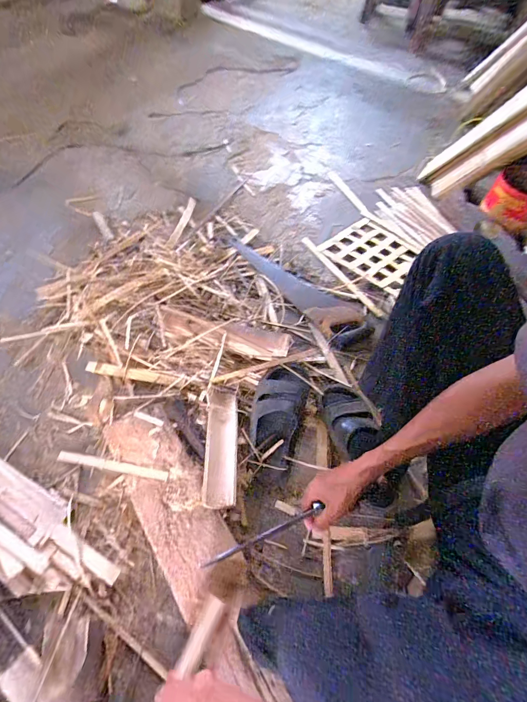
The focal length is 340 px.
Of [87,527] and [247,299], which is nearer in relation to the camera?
[87,527]

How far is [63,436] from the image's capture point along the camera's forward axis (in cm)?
68.6

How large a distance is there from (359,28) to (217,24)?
2.420 ft

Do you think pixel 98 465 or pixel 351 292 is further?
pixel 351 292

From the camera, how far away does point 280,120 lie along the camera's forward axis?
1.348m

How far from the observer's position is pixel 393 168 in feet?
3.978

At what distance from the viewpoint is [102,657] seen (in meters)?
0.505

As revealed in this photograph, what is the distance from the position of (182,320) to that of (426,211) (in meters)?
0.849

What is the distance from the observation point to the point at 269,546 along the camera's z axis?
60.6 cm

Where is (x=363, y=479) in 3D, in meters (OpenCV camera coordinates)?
(0.145, 0.185, 0.490)

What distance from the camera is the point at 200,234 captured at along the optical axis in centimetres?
97.9

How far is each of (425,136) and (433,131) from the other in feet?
0.129

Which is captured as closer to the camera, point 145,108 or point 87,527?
point 87,527

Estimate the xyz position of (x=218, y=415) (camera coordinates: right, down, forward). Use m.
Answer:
(-0.094, 0.134, 0.700)

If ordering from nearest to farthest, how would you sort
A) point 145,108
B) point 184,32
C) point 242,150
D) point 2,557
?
point 2,557 < point 242,150 < point 145,108 < point 184,32

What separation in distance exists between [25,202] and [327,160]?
990mm

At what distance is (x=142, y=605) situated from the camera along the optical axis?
567 millimetres

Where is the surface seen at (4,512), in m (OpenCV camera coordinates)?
(-0.450, 0.281, 0.587)

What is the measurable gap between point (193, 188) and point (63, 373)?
28.42 inches

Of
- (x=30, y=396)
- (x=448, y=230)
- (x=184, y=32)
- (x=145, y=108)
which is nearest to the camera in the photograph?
(x=30, y=396)

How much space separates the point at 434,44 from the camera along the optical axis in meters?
1.629

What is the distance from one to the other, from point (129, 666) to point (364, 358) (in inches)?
27.28

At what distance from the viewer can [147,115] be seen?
138.1cm
